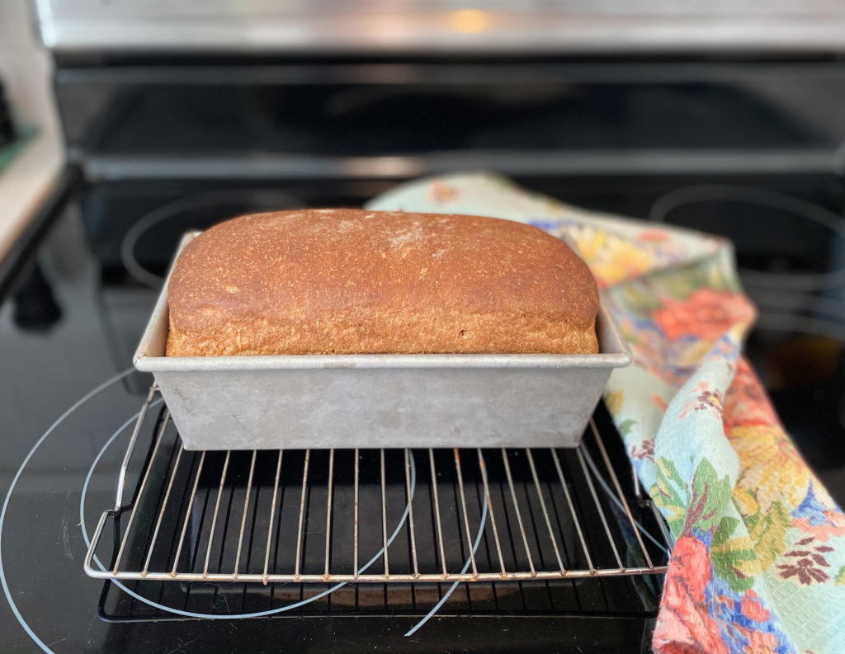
From the camera, how far is the metal wire grid? Report lengths in cm. No need to be exact.
Answer:
46 cm
In terms of distance to the camera, which is greater: the spot at 128,383 or the spot at 281,342?
Answer:
the spot at 128,383
How far back from the lens is the metal loaf pan at 381,394? Report lengths in cm. No need to be exact.
Answer:
45 cm
What is the depth value of the golden brown bread crust? Report lengths in cm. No need to be exact.
Answer:
45 cm
Straight-line distance, the golden brown bread crust at 377,287 to the metal wire grid at 376,514? Report lengths in cm. No need to be exact.
Answer:
11 cm
Along the viewing direction, how far away is the spot at 721,506? Report lengths in cm. No need to be exact.
Answer:
42 cm
